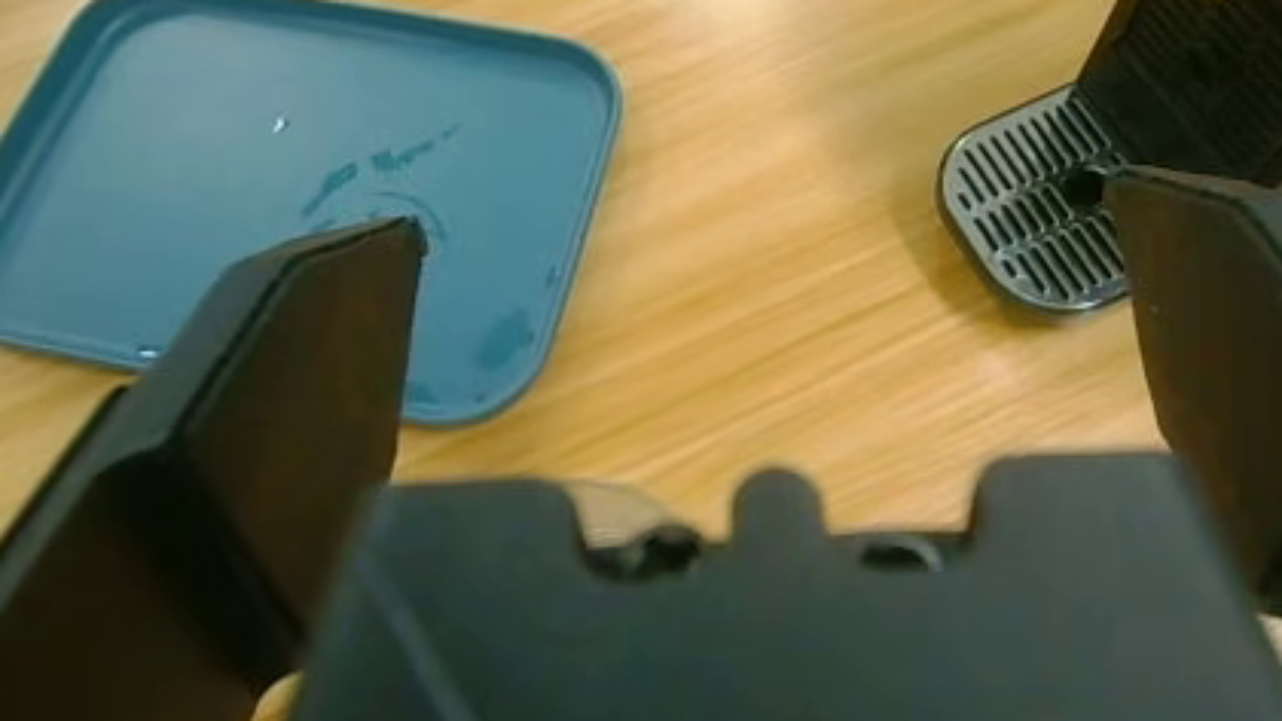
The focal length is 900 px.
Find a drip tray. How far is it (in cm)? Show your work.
Position in the image: (1027, 169)
Opposite edges: (999, 116), (1095, 307)
Apparent size = sqrt((1095 - 999)**2 + (307 - 116)**2) = 214 px
Actual size ~ 8.2 cm
Depth = focal length * actual size / apparent size = 900 * 8.2 / 214 = 34.5 cm
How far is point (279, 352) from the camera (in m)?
0.09
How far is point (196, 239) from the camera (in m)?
0.35
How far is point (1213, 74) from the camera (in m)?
0.28
